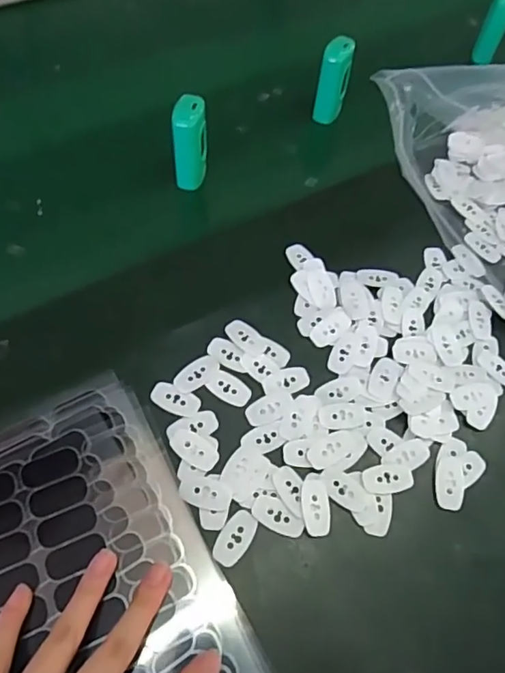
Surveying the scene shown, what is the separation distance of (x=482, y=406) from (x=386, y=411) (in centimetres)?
6.3

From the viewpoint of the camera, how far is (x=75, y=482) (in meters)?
0.297

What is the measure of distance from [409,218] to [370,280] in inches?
2.68

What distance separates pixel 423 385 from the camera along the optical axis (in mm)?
348

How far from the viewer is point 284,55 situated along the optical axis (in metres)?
0.542

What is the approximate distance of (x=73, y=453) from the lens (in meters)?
0.305

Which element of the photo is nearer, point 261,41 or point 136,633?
point 136,633

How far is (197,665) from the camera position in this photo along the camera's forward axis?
251 millimetres

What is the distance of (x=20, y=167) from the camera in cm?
44.5

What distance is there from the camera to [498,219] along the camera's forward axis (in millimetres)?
428

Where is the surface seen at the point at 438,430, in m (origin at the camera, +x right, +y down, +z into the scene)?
(0.117, 0.059, 0.338)

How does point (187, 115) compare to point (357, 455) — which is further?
point (187, 115)

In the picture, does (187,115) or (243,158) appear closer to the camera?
(187,115)

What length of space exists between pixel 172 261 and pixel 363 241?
0.145 meters

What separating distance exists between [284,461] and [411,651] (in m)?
0.117

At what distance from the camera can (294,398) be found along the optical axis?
340mm

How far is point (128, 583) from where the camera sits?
27.6cm

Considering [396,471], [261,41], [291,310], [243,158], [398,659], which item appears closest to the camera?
[398,659]

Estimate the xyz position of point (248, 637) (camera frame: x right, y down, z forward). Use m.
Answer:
(-0.002, 0.154, 0.276)

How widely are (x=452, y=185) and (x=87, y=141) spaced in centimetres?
31.2

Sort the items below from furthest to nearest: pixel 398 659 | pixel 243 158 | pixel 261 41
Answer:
pixel 261 41 → pixel 243 158 → pixel 398 659

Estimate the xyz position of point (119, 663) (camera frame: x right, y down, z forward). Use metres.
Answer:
(-0.058, 0.144, 0.237)

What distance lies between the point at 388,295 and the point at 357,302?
0.025m
